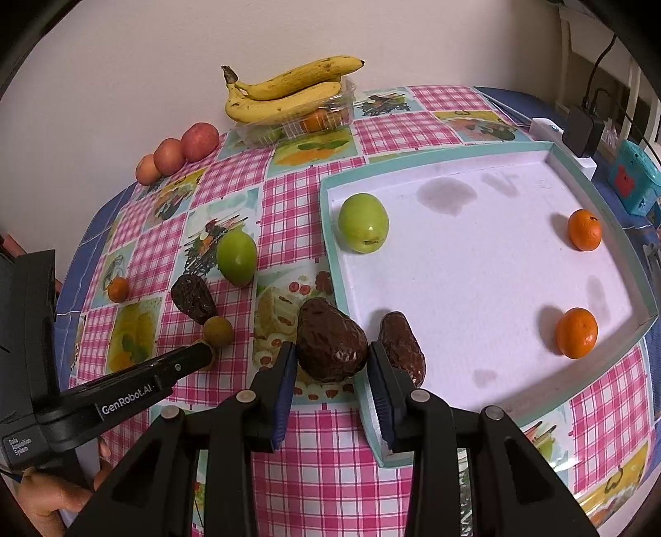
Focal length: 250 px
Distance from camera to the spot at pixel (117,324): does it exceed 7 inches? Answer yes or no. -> yes
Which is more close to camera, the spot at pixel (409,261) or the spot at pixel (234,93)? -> the spot at pixel (409,261)
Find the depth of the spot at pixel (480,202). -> 7.8 inches.
